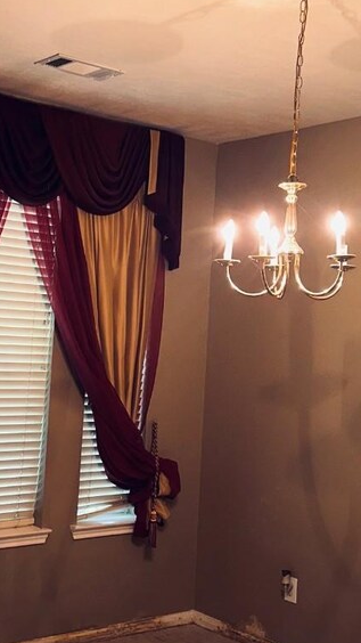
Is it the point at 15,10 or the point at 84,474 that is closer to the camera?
the point at 15,10

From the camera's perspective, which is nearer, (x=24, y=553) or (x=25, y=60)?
(x=25, y=60)

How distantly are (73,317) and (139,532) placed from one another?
126 cm

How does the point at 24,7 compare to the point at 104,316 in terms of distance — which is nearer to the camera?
the point at 24,7

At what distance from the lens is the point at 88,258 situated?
15.7ft

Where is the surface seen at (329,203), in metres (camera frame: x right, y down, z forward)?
(0.76, -0.61, 4.77)

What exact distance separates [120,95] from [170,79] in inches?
14.7

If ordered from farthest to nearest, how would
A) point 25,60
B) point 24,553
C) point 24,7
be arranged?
1. point 24,553
2. point 25,60
3. point 24,7

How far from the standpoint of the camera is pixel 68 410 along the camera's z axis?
15.8 feet

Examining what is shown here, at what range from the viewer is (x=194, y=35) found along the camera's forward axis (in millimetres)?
3486

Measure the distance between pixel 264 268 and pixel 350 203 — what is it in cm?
173

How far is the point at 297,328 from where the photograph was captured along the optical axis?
4.92m

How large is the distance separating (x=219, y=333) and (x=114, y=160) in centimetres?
121

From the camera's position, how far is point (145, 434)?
17.0 ft

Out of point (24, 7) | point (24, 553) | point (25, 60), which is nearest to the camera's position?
point (24, 7)

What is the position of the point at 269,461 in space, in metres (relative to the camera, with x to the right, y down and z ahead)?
(0.47, 0.74, 5.02)

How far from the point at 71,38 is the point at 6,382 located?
5.94ft

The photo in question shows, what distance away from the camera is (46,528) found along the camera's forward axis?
474 cm

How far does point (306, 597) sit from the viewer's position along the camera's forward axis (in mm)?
4798

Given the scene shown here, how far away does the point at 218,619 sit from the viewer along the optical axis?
208 inches

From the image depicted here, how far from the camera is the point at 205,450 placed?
17.7ft

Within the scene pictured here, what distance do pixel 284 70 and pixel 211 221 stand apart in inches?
64.4

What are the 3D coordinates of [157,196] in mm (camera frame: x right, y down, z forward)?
(-125, -682, 5030)
